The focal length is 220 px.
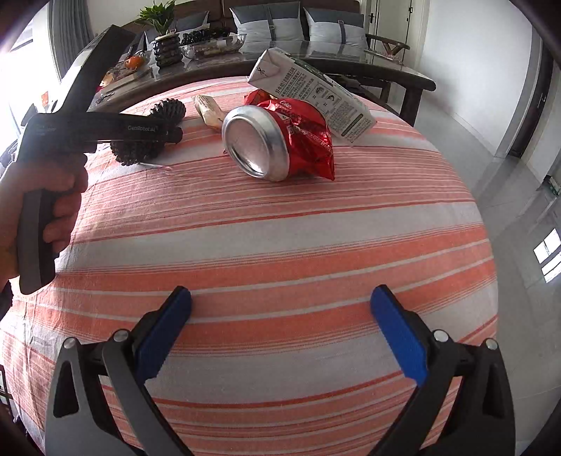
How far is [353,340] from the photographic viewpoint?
0.320 ft

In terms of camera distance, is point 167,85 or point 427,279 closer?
point 427,279

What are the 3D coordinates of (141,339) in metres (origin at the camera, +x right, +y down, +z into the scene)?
(-0.054, 0.042, 0.064)

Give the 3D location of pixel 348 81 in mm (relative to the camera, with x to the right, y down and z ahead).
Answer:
(328, -717, 810)

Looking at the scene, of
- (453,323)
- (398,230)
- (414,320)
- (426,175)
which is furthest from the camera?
(426,175)

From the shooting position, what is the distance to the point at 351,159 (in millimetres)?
185

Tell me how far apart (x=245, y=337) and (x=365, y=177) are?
5.98 inches

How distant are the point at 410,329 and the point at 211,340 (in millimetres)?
94

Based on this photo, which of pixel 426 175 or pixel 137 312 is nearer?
pixel 137 312

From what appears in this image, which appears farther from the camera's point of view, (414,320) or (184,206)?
(184,206)

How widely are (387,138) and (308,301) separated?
0.21m

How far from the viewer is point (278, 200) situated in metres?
0.15

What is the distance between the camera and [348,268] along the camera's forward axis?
12.3 cm

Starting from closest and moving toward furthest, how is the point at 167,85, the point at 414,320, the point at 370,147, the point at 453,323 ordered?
the point at 414,320
the point at 453,323
the point at 370,147
the point at 167,85

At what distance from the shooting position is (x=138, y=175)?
18.0 cm

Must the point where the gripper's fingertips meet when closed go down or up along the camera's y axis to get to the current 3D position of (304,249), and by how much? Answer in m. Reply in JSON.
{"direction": "up", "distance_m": 0.026}

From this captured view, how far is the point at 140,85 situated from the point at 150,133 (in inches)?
16.28

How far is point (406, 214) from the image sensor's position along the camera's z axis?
0.15 meters

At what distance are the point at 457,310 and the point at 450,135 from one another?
6.536ft

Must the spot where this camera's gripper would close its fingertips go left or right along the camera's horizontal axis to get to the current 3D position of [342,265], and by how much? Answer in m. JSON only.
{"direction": "right", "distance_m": 0.036}

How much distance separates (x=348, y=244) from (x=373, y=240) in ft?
0.06

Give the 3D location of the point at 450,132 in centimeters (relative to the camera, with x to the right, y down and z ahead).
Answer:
(154.3, -90.1, 133.0)

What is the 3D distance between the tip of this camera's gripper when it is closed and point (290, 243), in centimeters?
3.0

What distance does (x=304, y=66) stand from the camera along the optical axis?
146 mm

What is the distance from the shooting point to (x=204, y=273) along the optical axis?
0.398 ft

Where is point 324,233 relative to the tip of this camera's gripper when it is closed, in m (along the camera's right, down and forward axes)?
(0.028, -0.036, 0.008)

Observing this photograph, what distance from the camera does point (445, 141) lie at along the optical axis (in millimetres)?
1193
